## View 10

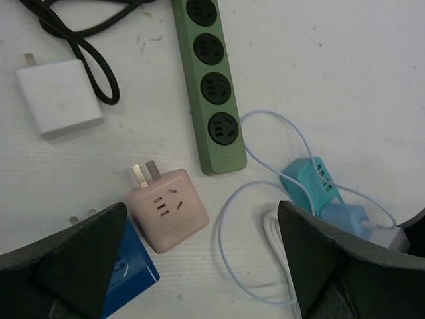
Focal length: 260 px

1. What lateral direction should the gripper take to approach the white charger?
left
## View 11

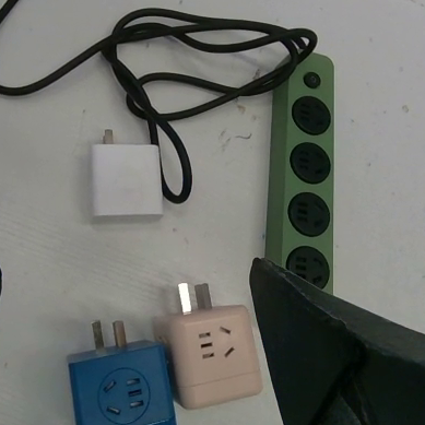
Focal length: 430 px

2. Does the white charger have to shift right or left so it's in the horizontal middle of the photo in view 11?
right
